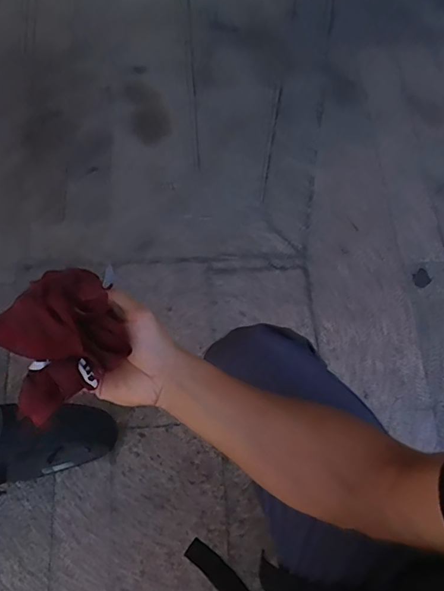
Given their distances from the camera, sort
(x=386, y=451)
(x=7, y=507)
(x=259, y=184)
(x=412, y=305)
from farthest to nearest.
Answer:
1. (x=259, y=184)
2. (x=412, y=305)
3. (x=7, y=507)
4. (x=386, y=451)

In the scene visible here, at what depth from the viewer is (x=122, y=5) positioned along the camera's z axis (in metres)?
1.05

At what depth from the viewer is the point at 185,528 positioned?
74.6 cm

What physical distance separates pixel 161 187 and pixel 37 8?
0.55 meters

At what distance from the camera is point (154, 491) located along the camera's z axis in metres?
0.76

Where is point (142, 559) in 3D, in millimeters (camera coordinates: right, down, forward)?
(-131, 434, 728)

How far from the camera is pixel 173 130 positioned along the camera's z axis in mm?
1008

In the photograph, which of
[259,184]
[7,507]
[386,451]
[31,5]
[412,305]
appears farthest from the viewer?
[31,5]

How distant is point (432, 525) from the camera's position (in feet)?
1.02

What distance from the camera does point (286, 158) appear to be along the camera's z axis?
99.3 cm

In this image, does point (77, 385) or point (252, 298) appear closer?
point (77, 385)

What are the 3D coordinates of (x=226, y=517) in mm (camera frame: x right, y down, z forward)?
(7, 374, 747)

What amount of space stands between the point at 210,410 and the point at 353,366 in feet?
1.70

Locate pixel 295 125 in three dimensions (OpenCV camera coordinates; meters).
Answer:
(0.166, -0.382, 1.019)

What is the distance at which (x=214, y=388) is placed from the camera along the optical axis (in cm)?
38.9

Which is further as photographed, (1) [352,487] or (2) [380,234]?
(2) [380,234]

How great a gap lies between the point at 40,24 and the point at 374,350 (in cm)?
103.4

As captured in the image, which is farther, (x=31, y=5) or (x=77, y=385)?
(x=31, y=5)

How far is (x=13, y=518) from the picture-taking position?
743 mm

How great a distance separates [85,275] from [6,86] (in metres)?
0.82

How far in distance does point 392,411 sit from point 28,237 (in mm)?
776

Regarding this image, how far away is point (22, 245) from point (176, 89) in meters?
0.49

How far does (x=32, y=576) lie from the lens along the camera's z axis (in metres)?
0.72
